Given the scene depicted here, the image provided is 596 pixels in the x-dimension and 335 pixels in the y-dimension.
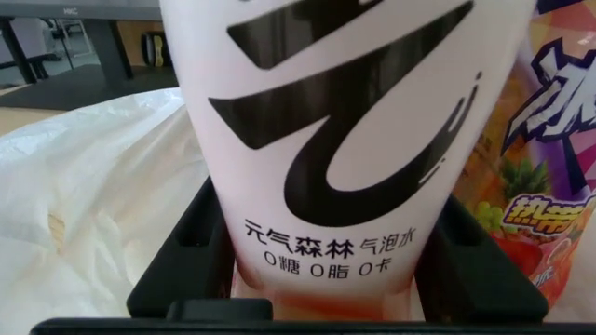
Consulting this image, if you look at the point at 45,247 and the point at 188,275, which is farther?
the point at 45,247

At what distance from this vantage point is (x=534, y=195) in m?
0.110

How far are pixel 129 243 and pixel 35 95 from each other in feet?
1.471

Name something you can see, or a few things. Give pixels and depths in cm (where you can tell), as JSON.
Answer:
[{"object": "white bottle", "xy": [345, 140]}, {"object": "shopping bag", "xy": [93, 205], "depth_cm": 14.8}]

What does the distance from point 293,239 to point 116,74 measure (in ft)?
1.727

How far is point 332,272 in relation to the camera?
0.071 m

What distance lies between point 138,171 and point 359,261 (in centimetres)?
14.2

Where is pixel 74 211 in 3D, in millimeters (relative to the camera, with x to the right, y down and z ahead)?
(-104, 20, 140)

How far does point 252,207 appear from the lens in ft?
0.216

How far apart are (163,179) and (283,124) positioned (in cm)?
14.9

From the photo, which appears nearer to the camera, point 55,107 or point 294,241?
point 294,241

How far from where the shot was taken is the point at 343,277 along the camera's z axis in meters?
0.072

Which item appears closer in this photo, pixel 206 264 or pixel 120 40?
pixel 206 264

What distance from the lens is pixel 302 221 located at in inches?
2.50

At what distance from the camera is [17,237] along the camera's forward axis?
0.397ft

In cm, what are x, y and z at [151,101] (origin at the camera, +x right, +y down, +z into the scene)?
(-8.4, -3.8, 17.4)

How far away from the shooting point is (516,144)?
10.7 centimetres

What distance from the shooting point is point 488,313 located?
0.211ft
